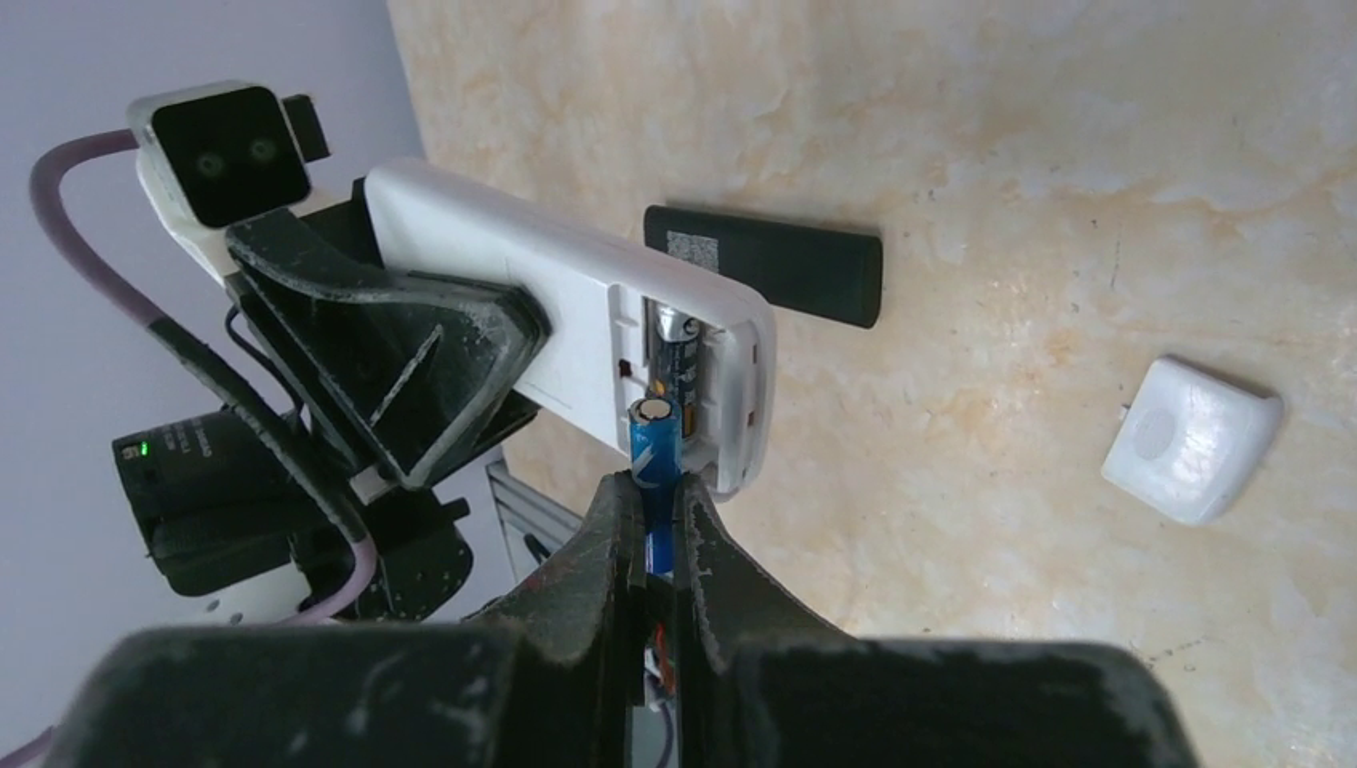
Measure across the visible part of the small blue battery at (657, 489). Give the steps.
Physical span ≈ 3.3 cm
Endpoints: (653, 397), (662, 573)
Apparent span = √((662 − 653)² + (573 − 397)²) = 176 px
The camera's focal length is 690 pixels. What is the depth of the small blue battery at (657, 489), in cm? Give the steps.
Depth = focal length × physical span ÷ apparent span = 690 × 3.3 ÷ 176 = 12.9 cm
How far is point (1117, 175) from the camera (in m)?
0.213
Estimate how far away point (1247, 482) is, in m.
0.212
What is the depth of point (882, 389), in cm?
31.3
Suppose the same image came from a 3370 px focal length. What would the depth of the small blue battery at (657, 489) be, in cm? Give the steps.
Depth = focal length × physical span ÷ apparent span = 3370 × 3.3 ÷ 176 = 63.2 cm
